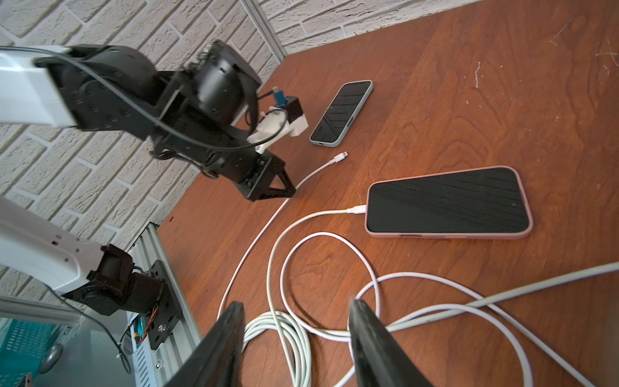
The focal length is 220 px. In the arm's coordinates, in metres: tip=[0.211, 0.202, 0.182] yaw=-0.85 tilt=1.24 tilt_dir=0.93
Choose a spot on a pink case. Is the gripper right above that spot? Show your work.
Pink case: pixel (448, 204)
Spot straight below the gripper: (395, 357)
Offset right in the picture ≈ 0.095 m
Offset up in the picture ≈ 0.124 m
Picture right, in the arm's axes = (cos(yaw), sin(yaw)) = (cos(-0.85), sin(-0.85)) = (0.660, -0.751)
Picture up, in the arm's axes = (-sin(yaw), cos(yaw)) = (0.751, 0.660)
Move = offset right * picture right + offset up * picture up = 0.095 * (0.660, -0.751) + 0.124 * (0.751, 0.660) = (0.156, 0.010) m
New position = tip + move = (0.211, 0.202) + (0.156, 0.010) = (0.367, 0.212) m
Length of the move = sqrt(0.156^2 + 0.010^2) = 0.156 m
Lined up (within 0.02 m)? 0.156 >= 0.02, so no
